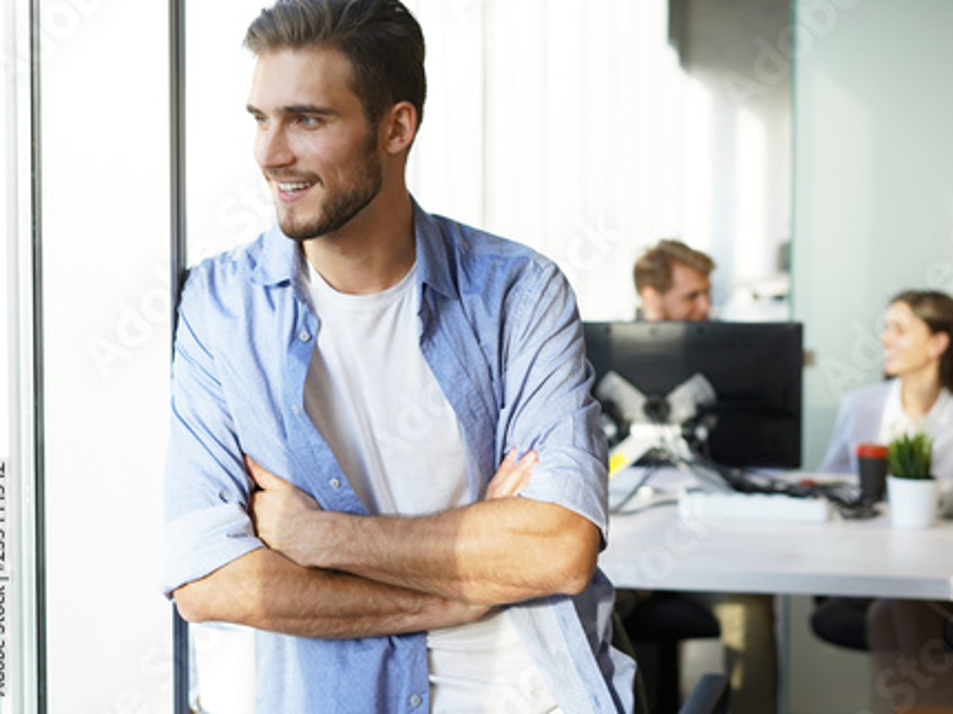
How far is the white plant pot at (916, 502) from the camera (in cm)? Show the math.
Edges: (913, 479), (913, 529)
True size ≈ 12.1 cm
Apparent size = 529 − 479 = 50 px
Focal length ≈ 1210 px
Depth = focal length × true size / apparent size = 1210 × 12.1 / 50 = 292.8 cm
